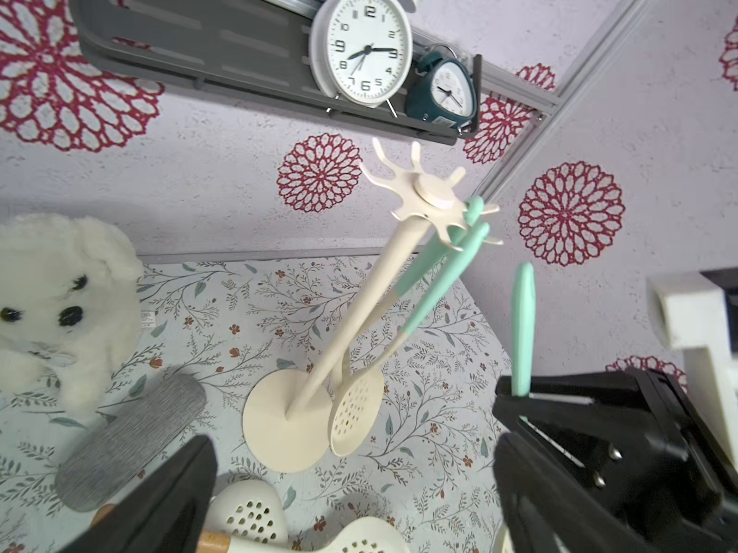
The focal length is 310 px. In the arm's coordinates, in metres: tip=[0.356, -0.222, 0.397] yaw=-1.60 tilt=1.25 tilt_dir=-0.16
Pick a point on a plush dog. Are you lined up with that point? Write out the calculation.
Plush dog: at (37, 298)
Where the gripper would land if lowered vertically: (238, 548)
Offset right in the picture ≈ -0.219 m
Offset up in the picture ≈ 0.137 m
Picture right, in the arm's axes = (cos(yaw), sin(yaw)) = (cos(-1.60), sin(-1.60)) = (-0.029, -1.000)
Picture up, in the arm's axes = (-sin(yaw), cos(yaw)) = (1.000, -0.029)
Move = offset right * picture right + offset up * picture up = -0.219 * (-0.029, -1.000) + 0.137 * (1.000, -0.029) = (0.143, 0.215) m
Target = tip + move = (0.356, -0.222) + (0.143, 0.215) = (0.499, -0.007) m
Distance to move = sqrt(0.143^2 + 0.215^2) = 0.258 m
Lined up (within 0.02 m)? 0.258 >= 0.02, so no
